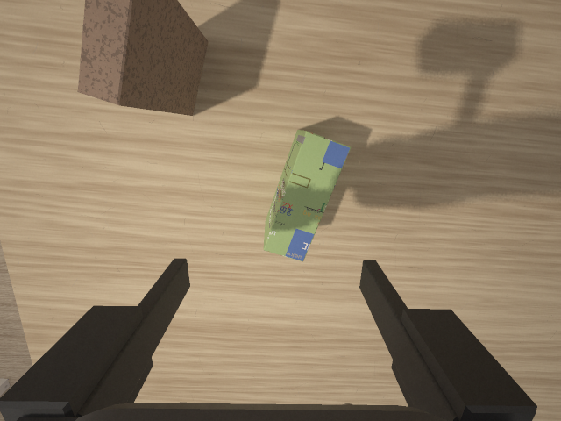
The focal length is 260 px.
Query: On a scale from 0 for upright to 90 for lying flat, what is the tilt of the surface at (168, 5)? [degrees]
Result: 0 degrees
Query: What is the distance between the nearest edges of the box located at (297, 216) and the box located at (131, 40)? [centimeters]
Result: 10 centimeters
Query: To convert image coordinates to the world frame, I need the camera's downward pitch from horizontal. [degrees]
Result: 72 degrees
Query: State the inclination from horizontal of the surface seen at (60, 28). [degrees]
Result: 0 degrees
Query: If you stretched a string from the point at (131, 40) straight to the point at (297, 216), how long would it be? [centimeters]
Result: 14 centimeters
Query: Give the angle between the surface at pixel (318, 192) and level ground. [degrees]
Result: 0 degrees
